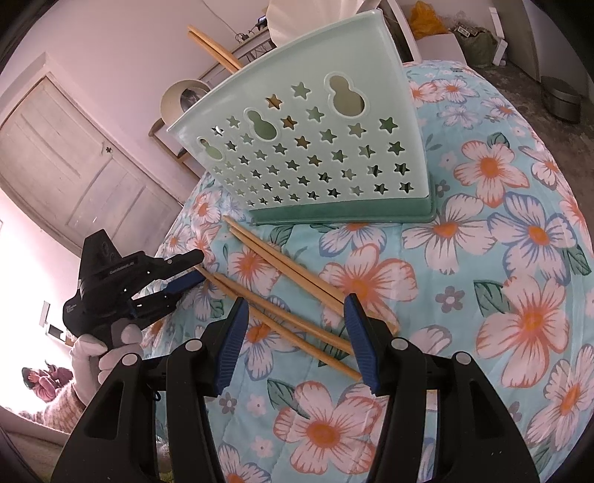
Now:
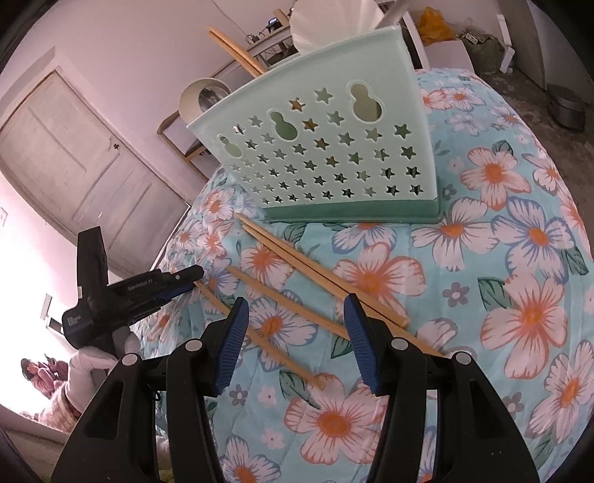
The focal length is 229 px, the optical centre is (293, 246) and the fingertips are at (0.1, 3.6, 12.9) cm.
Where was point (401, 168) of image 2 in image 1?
[389, 165]
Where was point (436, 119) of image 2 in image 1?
[427, 112]
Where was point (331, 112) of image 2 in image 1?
[310, 108]
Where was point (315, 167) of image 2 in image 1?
[297, 166]
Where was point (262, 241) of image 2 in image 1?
[248, 245]
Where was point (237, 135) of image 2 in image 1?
[216, 136]
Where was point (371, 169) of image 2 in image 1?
[356, 167]
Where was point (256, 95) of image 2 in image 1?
[232, 93]
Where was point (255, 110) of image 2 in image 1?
[232, 110]
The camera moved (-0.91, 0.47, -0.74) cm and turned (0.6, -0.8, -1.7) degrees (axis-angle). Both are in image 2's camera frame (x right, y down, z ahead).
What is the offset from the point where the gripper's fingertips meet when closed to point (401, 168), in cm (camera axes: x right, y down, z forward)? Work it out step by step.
In image 1: (389, 165)
Lens distortion: too large to triangulate
Depth by eye ≈ 13.1 cm
Right of the camera ≈ 7.0 cm
Down from the camera ≈ -5.0 cm
Offset = (right, down, depth) − fingertips = (7.0, -5.0, 13.1) − (0.1, 3.6, 12.9) = (6.9, -8.6, 0.2) cm
Between the fingers? no
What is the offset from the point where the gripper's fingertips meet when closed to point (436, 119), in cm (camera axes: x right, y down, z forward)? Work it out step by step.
In image 1: (427, 112)
Lens distortion: too large to triangulate
Depth by eye ≈ 18.8 cm
Right of the camera ≈ 15.7 cm
Down from the camera ≈ -14.0 cm
Offset = (right, down, depth) − fingertips = (15.7, -14.0, 18.8) − (0.1, 3.6, 12.9) = (15.6, -17.6, 5.9) cm
Between the fingers? no
